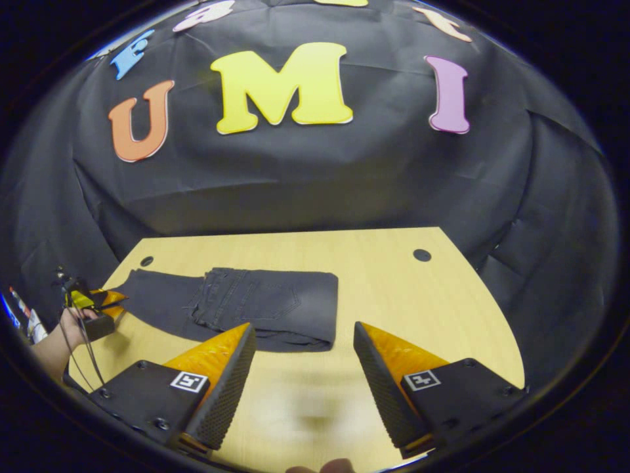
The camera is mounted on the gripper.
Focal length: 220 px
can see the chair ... nope
jeans (x, y) ... (250, 305)
spatial distance the point at (443, 113) to the point at (324, 265) ... 63 cm
